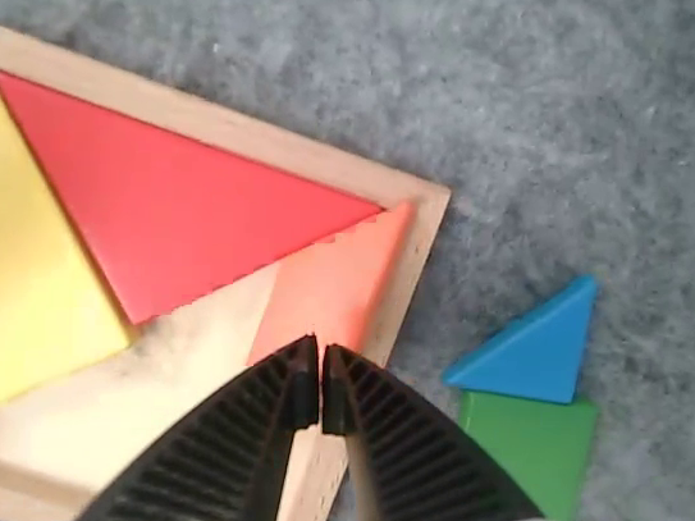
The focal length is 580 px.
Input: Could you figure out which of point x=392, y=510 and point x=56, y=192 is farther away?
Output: Of point x=392, y=510 and point x=56, y=192, the more distant from the viewpoint is point x=56, y=192.
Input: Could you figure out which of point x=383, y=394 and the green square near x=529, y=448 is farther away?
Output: Of point x=383, y=394 and the green square near x=529, y=448, the more distant from the viewpoint is the green square near x=529, y=448.
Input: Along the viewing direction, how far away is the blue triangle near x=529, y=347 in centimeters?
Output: Measured from the camera, the blue triangle near x=529, y=347 is 15.1 cm away.
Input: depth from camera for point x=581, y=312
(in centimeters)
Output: Point x=581, y=312 sits 14.9 cm from the camera.
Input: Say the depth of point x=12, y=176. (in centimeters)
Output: The camera sees point x=12, y=176 at a depth of 14.1 cm.
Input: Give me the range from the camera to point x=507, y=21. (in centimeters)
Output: Point x=507, y=21 sits 14.5 cm from the camera.
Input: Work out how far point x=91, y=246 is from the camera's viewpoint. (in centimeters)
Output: Seen from the camera, point x=91, y=246 lies at a depth of 14.3 cm.
